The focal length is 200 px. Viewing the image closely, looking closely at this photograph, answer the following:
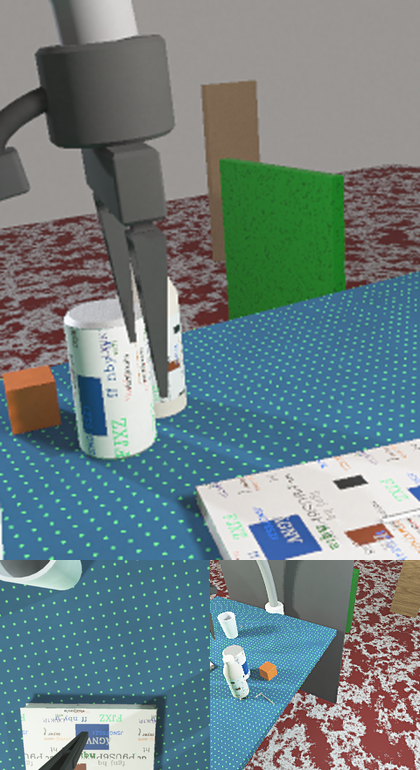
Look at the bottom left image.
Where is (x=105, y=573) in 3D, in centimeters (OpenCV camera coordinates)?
(0.2, -10.4, 23.0)

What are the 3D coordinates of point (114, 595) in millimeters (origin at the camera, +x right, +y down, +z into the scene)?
(12, -81, 234)

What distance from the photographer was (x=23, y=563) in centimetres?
20.3

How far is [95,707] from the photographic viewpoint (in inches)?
10.12

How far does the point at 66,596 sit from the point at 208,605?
0.550 ft

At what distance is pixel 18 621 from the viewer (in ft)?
0.83

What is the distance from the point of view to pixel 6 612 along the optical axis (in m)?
0.25

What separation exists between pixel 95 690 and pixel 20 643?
0.350 feet

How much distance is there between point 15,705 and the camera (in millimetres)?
276

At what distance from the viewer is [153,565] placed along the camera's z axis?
0.22 meters

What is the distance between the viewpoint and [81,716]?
0.25 meters

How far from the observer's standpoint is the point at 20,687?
0.885 feet

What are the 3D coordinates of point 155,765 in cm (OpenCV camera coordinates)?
(7.0, 14.2, 27.4)

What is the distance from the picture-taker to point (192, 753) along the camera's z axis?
0.26m

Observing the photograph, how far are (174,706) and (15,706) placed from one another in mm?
206

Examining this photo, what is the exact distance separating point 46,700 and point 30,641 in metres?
0.08
